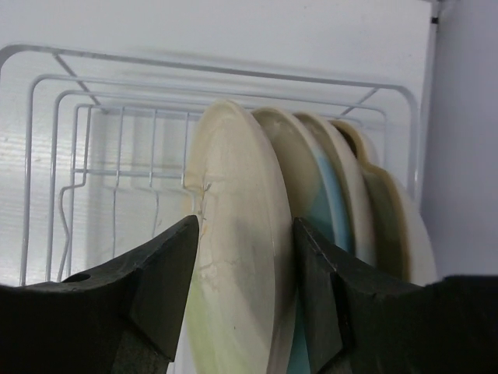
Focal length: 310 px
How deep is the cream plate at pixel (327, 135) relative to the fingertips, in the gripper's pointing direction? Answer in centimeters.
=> 4.5 cm
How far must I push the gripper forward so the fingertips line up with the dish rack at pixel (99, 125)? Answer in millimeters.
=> 159 mm
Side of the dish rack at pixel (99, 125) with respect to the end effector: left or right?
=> left
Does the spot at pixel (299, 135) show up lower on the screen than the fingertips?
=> no
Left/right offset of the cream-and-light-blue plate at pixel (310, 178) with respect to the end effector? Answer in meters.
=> right by 0.033 m
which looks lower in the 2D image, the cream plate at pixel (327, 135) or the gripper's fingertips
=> the gripper's fingertips
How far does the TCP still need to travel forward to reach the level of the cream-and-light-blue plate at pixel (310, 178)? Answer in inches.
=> 0.8 in
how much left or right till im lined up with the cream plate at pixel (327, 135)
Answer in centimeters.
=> right by 4.4 cm
